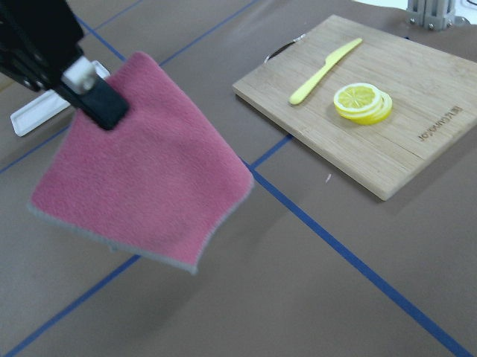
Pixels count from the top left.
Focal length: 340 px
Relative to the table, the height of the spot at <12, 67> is 27.9 cm.
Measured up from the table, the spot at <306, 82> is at 2.1 cm.
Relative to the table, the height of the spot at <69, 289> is 0.0 cm.
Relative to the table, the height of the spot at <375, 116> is 2.5 cm.
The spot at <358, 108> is 3.3 cm above the table.
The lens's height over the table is 35.6 cm.
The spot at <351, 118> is 2.8 cm above the table.
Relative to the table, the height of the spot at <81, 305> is 0.0 cm.
